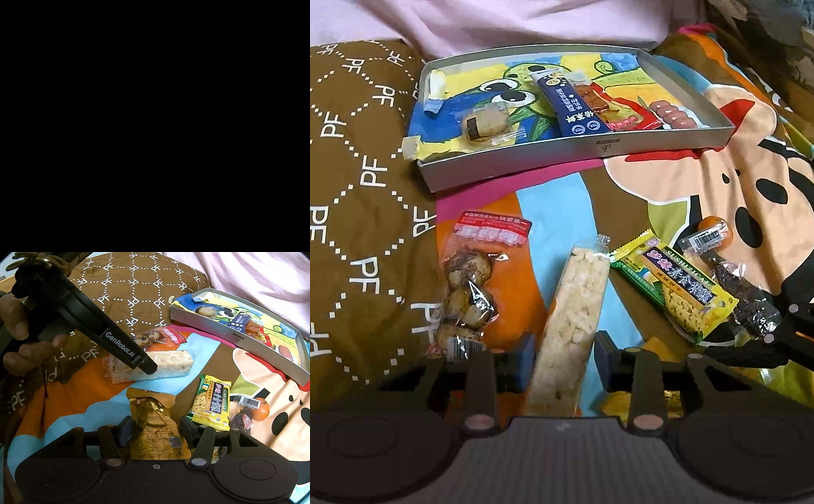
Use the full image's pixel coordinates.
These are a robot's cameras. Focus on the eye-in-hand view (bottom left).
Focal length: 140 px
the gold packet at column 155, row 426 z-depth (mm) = 125
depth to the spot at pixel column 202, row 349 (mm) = 252
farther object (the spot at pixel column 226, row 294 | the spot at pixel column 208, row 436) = spot at pixel column 226, row 294
